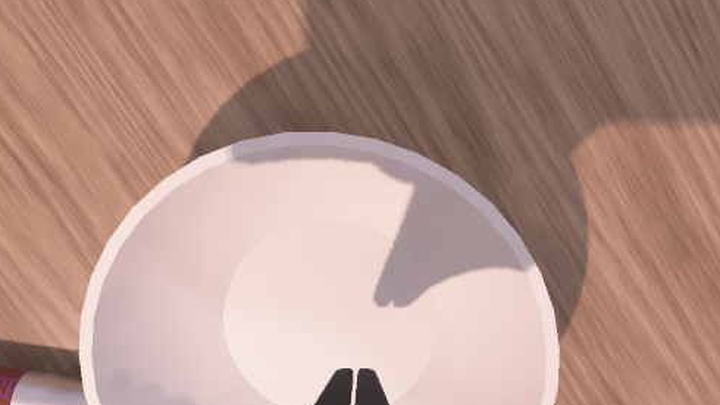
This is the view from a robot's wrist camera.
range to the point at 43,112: 18.0 cm
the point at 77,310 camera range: 19.2 cm
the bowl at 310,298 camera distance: 18.3 cm
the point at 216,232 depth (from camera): 17.2 cm
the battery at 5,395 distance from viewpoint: 18.4 cm
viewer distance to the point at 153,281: 16.8 cm
